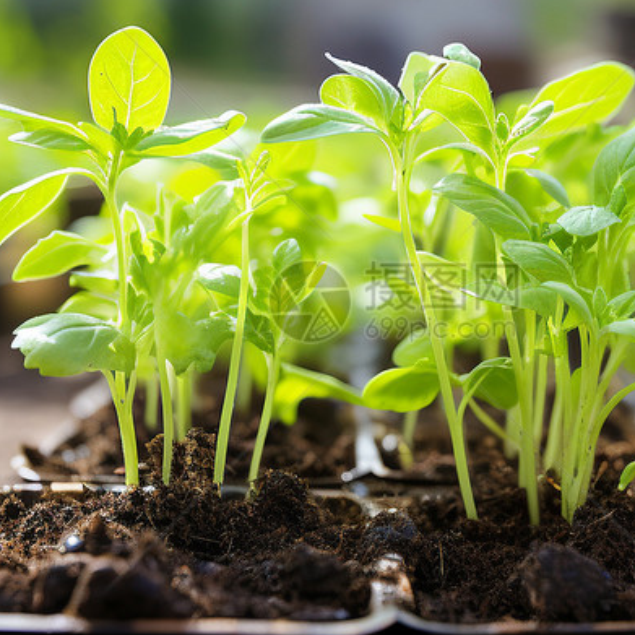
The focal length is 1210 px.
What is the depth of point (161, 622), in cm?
18.0
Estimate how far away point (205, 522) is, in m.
0.21
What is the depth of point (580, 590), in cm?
19.2
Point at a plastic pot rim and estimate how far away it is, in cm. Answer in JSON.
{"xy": [75, 624], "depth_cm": 17.8}
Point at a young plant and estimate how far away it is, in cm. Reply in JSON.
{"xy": [401, 148], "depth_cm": 22.5}
